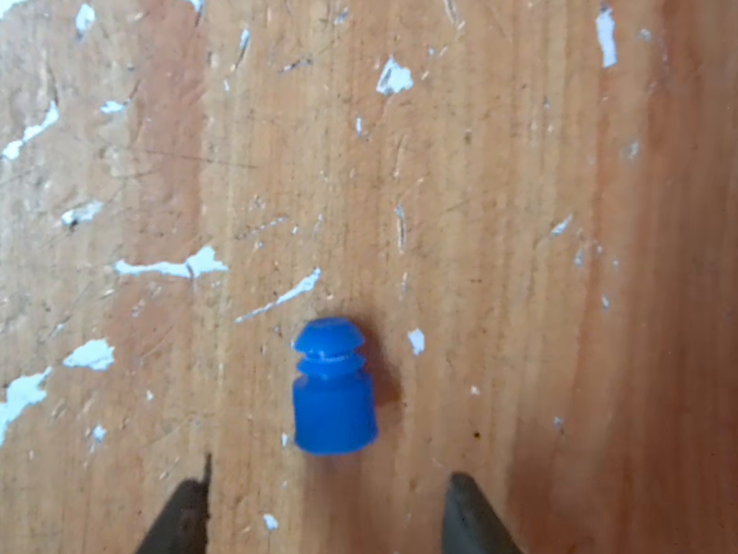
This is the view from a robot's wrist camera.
Prompt: What distance is there between the spot at (42, 200) and the small bright blue plastic stopper at pixel (333, 387)?
Response: 0.067 m

Prompt: Estimate depth: the spot at (374, 552).
Response: 0.143 m

Prompt: Estimate the distance from the camera to the spot at (484, 306).
Response: 0.132 m

Prompt: please estimate depth for the spot at (433, 75)
Response: 0.119 m

Prompt: Find the distance between the small bright blue plastic stopper at pixel (333, 387) and the camera.
Response: 0.120 m

Prompt: How far does the spot at (374, 552) sit from the spot at (298, 162)?
Response: 0.081 m

Prompt: What's the camera's distance to the spot at (17, 64)?
Response: 0.109 m

